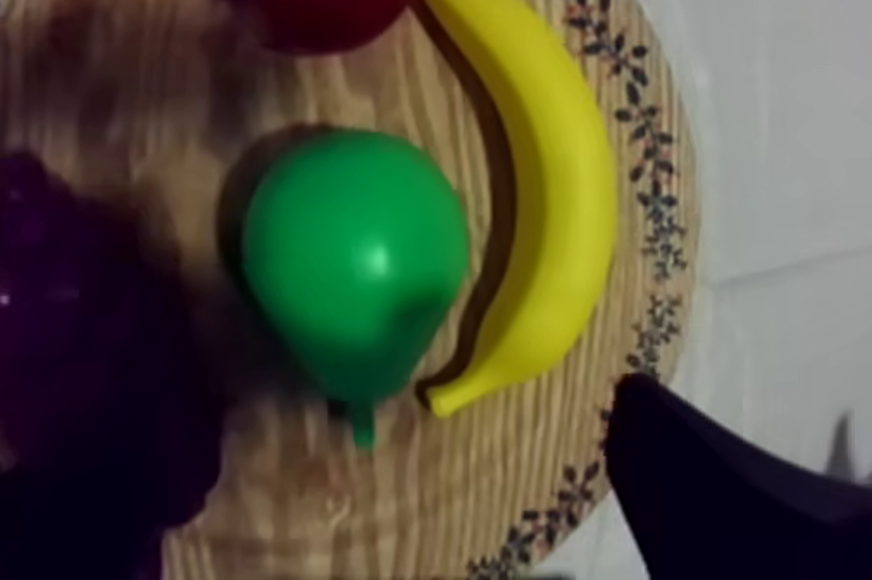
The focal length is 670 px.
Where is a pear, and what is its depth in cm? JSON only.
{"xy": [355, 269], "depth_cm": 17.1}
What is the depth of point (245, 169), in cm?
21.9
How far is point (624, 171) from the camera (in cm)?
25.5
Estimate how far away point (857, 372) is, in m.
0.344
